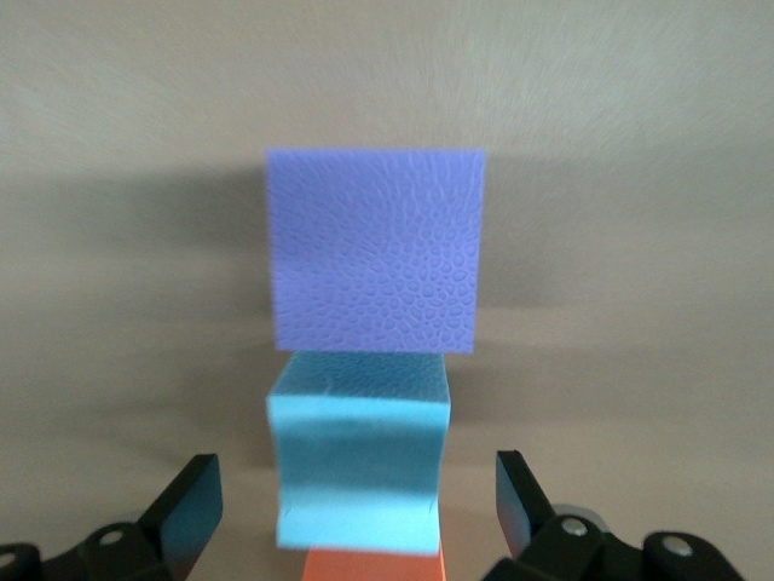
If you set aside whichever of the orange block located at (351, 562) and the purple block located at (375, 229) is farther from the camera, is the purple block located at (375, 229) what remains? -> yes
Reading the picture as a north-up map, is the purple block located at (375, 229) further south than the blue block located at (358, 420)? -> no
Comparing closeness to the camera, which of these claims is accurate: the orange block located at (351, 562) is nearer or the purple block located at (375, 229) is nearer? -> the purple block is nearer
